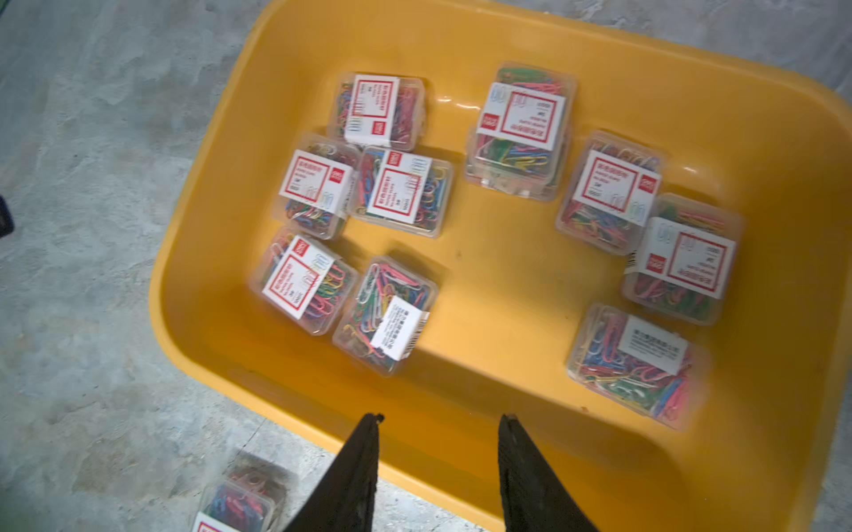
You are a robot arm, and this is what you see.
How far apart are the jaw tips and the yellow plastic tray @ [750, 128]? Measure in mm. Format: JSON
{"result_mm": 238}

